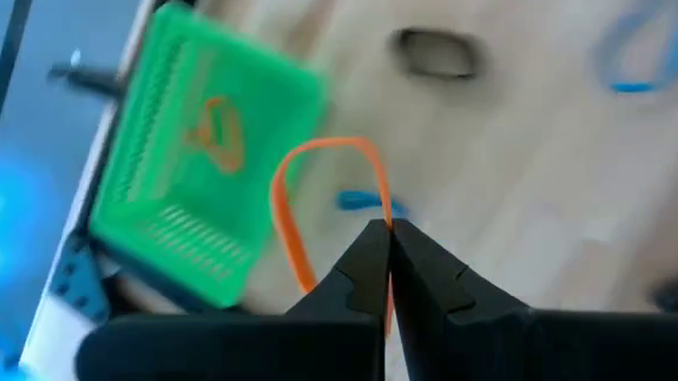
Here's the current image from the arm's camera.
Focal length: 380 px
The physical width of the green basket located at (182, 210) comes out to 10 cm.
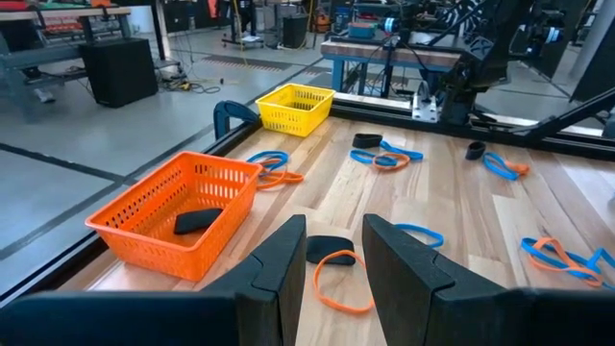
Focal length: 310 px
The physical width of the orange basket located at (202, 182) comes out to 15 cm.
